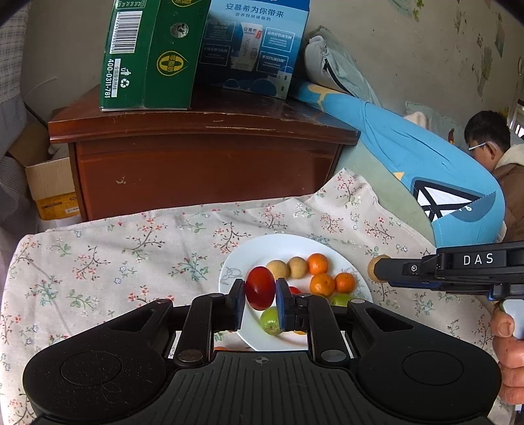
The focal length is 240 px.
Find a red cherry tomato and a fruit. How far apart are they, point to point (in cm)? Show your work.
Red cherry tomato: at (259, 282), depth ~ 14.7 cm
Fruit: at (323, 285), depth ~ 29.1 cm
Difference in the image plane ~ 8.7 cm
Depth difference = 29.1 - 14.7 = 14.4 cm
Straight-line distance = sqrt(difference in the image plane**2 + depth difference**2) = sqrt(8.7**2 + 14.4**2) = 16.8 cm
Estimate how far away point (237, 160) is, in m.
0.358
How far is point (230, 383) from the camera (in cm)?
5.0
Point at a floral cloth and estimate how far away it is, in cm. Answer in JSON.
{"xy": [71, 279], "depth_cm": 23.0}
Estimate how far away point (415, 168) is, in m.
0.320
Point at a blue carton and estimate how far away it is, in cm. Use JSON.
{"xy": [250, 46], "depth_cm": 43.1}
